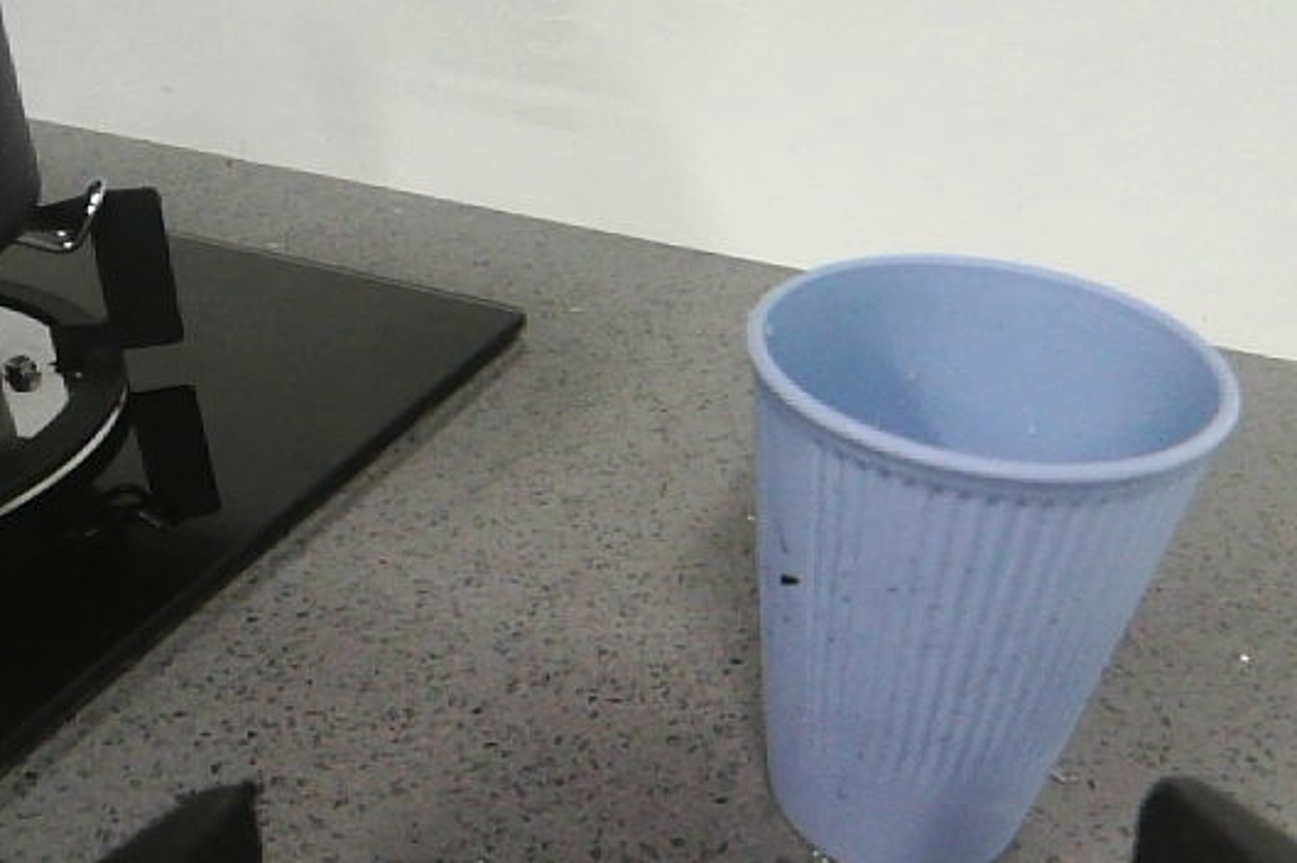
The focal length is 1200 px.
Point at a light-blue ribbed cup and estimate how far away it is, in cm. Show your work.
Location: (989, 435)
Edges: (988, 261), (1013, 837)
Apparent span = sqrt((1013 - 988)^2 + (837 - 261)^2) = 577 px
Actual span ≈ 11.4 cm
Distance from the camera = focal length * actual span / apparent span = 1200 * 11.4 / 577 = 23.7 cm
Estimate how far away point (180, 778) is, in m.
0.26
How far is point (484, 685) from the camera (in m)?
0.29
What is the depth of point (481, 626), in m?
0.31
